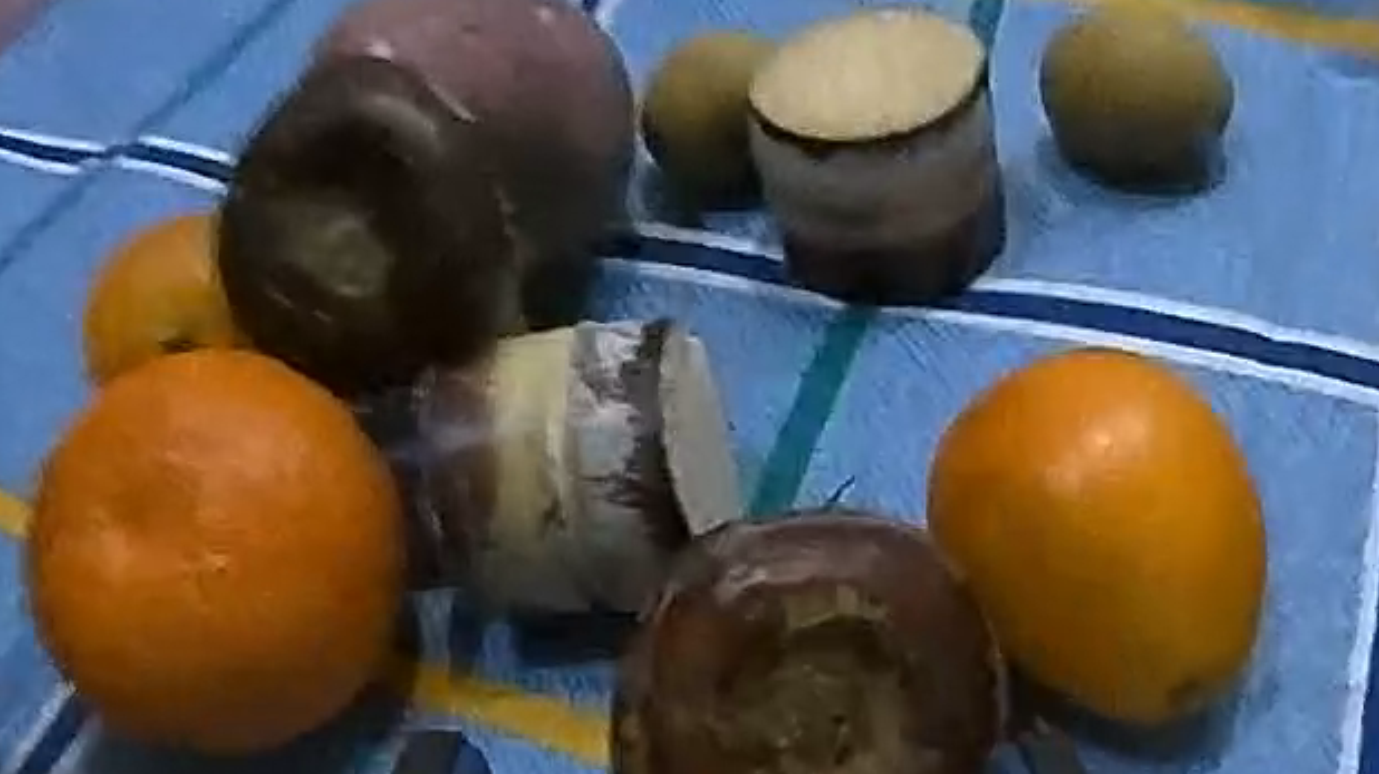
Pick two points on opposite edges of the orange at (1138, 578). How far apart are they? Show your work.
Real size ~ 3.9 cm
Endpoints: (1013, 372), (1212, 698)
Size in pixels = sqrt((1212 - 1013)**2 + (698 - 372)**2) = 382 px
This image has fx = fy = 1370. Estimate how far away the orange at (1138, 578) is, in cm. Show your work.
Distance = focal length * real size / size in pixels = 1370 * 3.9 / 382 = 14.0 cm
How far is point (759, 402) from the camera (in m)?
0.185
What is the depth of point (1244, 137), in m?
0.208
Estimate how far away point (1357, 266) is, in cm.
18.4
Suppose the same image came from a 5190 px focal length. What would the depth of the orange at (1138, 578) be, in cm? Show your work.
Distance = focal length * real size / size in pixels = 5190 * 3.9 / 382 = 53.0 cm
